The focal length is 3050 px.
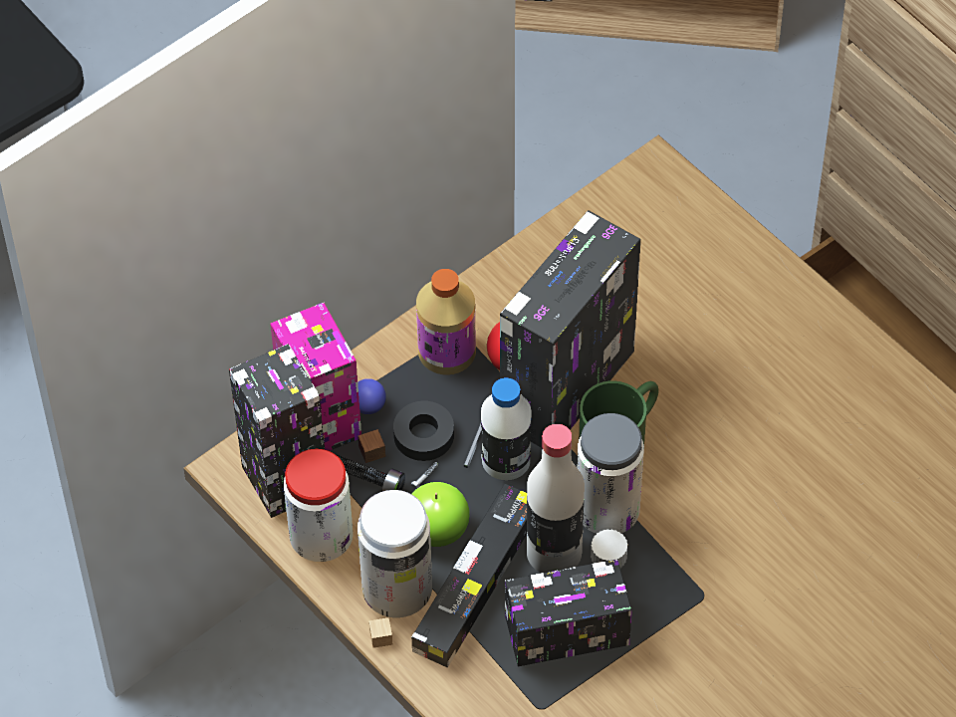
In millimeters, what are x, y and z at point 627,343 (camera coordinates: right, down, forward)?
(168, -17, 3417)

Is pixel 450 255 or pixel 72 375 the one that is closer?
pixel 72 375

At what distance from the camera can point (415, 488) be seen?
334.9 centimetres

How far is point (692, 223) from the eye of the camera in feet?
11.673

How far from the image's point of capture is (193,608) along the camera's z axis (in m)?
4.226

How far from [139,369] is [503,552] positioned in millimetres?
658

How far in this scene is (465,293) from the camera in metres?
3.366

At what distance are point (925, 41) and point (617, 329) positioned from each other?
0.845 meters

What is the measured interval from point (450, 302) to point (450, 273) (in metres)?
0.032

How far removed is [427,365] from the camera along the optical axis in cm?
343.8

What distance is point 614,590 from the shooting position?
319.2 centimetres

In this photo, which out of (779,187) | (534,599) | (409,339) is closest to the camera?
(534,599)

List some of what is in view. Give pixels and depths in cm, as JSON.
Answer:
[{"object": "box", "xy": [274, 420], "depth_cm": 318.8}, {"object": "jar", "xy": [394, 554], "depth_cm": 315.1}]

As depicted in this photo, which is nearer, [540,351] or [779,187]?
[540,351]

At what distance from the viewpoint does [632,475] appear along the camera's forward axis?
3.225 m

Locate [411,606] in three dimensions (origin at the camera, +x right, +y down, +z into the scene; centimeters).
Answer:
(-7.0, 26.4, 324.3)

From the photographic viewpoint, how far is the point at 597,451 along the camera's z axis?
3204mm

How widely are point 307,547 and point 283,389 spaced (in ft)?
0.619
